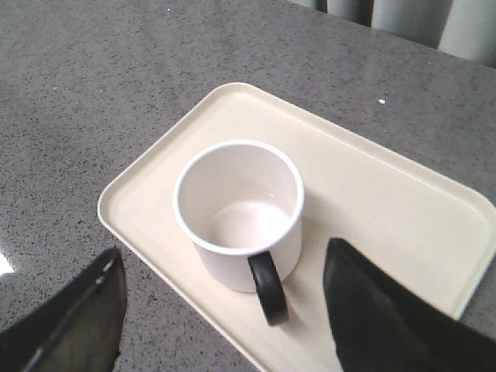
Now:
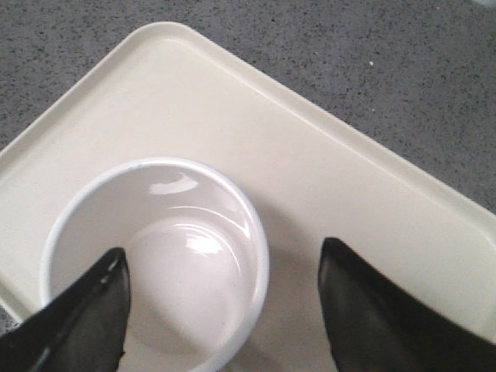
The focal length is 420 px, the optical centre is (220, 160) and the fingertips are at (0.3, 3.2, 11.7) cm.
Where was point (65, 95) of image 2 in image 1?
[172, 128]
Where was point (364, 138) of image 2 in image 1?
[378, 147]
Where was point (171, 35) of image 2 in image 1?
[238, 91]
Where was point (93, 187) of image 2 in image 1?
[194, 164]
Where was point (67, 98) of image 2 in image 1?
[173, 130]
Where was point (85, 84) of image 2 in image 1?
[184, 121]
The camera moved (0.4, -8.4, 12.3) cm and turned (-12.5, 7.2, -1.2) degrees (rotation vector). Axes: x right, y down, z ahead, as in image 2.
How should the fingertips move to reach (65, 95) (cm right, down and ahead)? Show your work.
Match in image 1: (172, 128)
Lens distortion: small
Without the rotation = (172, 128) rotated by (12.5, -7.2, 1.2) degrees = (116, 29)
Disparity in y = 29 − 95 = -66 px
Pixels from centre = 29 − 160 = -131 px
Depth = (focal length × move down − pixels from centre × move ahead) / disparity = (420 × (-8.4) − (-131) × 12.3) / (-66) = (-3528 − (-1611.3)) / (-66) = -1916.7 / (-66) = 29.0 cm
Right of the camera = (x − centre x) × depth / focal length = (65 − 220) × 29.0 / 420 = -10.7 cm
Down from the camera = (y − centre y) × depth / focal length = (95 − 160) × 29.0 / 420 = -4.5 cm
Offset = (right, down, depth) − fingertips = (-10.7, -4.5, 29.0) − (0.3, 3.2, 11.7) = (-11.0, -7.7, 17.3) cm
Between the fingers? no
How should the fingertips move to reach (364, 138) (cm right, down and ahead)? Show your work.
Match in image 1: (378, 147)
Lens distortion: small
Without the rotation = (378, 147) rotated by (12.5, -7.2, 1.2) degrees = (325, 58)
Disparity in y = 58 − 138 = -80 px
Pixels from centre = 58 − 160 = -102 px
Depth = (focal length × move down − pixels from centre × move ahead) / disparity = (420 × (-8.4) − (-102) × 12.3) / (-80) = (-3528 − (-1254.6)) / (-80) = -2273.4 / (-80) = 28.4 cm
Right of the camera = (x − centre x) × depth / focal length = (364 − 220) × 28.4 / 420 = 9.7 cm
Down from the camera = (y − centre y) × depth / focal length = (138 − 160) × 28.4 / 420 = -1.5 cm
Offset = (right, down, depth) − fingertips = (9.7, -1.5, 28.4) − (0.3, 3.2, 11.7) = (9.4, -4.7, 16.7) cm
Between the fingers? no
